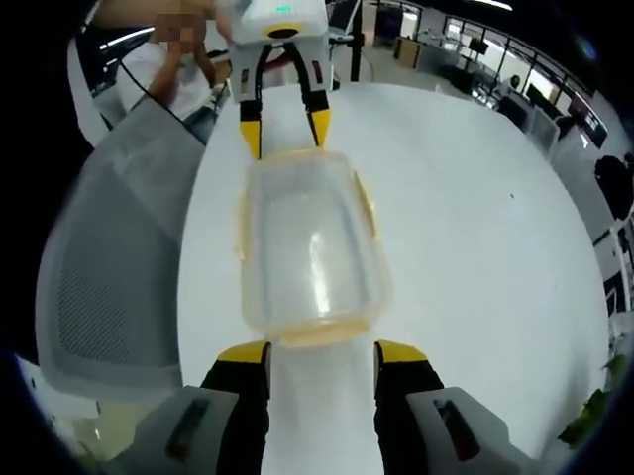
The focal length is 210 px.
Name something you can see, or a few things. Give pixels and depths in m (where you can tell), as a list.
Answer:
- container [312,247]: 0.236 m
- grey mesh office chair [109,267]
- person [168,59]

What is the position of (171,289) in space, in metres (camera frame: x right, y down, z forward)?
(-0.212, 0.065, 0.240)

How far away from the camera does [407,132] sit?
14.21 inches

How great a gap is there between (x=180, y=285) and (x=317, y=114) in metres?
0.255

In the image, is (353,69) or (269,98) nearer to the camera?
(269,98)

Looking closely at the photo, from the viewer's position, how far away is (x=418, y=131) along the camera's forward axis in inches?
14.46

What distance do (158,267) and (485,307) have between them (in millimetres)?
443

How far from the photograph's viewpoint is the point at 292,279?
0.219 metres

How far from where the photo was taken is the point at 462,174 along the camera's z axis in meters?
0.308

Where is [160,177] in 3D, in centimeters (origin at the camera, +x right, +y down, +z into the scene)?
(-25.8, -10.7, 25.4)

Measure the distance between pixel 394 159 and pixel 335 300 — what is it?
24.9 centimetres

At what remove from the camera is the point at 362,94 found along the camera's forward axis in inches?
17.66

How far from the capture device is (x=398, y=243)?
24.2 cm

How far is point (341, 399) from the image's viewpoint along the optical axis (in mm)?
164

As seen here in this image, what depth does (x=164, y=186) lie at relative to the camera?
0.263 m

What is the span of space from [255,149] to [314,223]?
111mm

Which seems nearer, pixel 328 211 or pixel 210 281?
pixel 210 281
